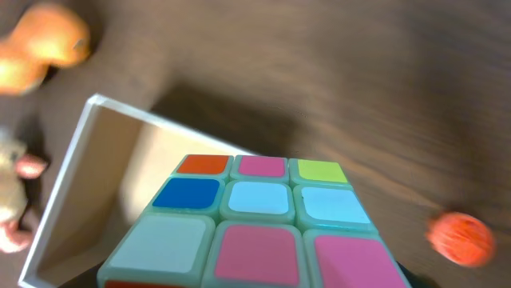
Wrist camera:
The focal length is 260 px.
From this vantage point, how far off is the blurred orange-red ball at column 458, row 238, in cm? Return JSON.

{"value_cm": 27.3}

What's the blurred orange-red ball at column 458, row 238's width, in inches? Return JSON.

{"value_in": 2.0}

